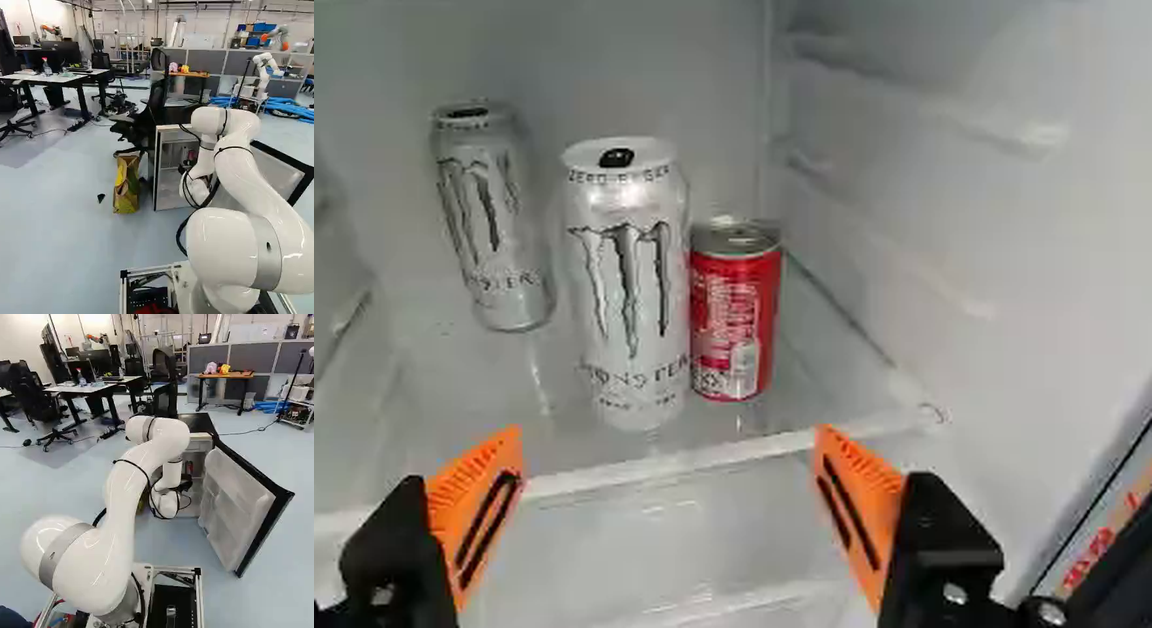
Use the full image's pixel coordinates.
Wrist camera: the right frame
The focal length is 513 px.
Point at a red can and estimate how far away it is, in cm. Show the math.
Position in the image: (733, 308)
Endpoints: (737, 218), (737, 401)
Size in pixels = 401 - 218 = 183 px
Actual size ≈ 11.1 cm
Depth = focal length × actual size / size in pixels = 513 × 11.1 / 183 = 31.1 cm
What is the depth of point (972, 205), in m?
0.257
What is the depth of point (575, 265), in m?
0.250
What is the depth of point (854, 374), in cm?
37.9
